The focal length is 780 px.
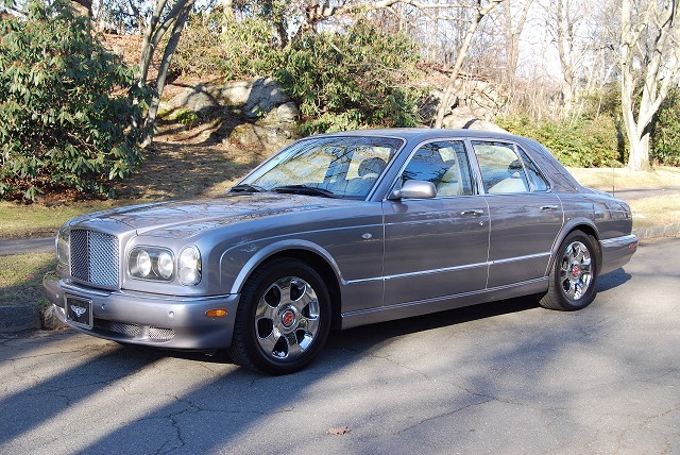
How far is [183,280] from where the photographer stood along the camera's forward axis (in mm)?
4789

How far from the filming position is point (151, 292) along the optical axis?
4867mm

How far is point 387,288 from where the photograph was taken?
5703 millimetres

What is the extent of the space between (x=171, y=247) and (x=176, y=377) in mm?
930

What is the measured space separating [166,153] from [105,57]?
17.0 feet

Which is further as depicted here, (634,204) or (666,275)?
(634,204)

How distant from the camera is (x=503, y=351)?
5945 millimetres

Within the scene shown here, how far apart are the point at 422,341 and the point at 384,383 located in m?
1.15

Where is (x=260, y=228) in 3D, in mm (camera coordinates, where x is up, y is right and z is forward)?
(-3, -509, 5035)

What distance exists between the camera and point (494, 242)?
21.1ft

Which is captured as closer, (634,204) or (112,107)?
(112,107)

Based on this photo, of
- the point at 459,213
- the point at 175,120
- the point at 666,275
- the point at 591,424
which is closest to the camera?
the point at 591,424

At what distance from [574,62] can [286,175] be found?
3732cm

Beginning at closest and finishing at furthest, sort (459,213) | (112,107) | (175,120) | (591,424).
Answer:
(591,424), (459,213), (112,107), (175,120)

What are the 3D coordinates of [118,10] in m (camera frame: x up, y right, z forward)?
(7.25, -7.39, 26.14)

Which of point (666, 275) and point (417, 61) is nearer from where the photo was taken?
point (666, 275)

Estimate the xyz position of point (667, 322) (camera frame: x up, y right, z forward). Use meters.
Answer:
(-0.85, 2.92, 6.97)

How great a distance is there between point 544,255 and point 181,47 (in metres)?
18.0

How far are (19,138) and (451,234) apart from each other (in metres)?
9.11

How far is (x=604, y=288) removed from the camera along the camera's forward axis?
863 centimetres

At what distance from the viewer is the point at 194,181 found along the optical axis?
1630 centimetres

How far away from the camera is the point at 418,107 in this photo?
2411 centimetres

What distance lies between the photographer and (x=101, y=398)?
4730mm
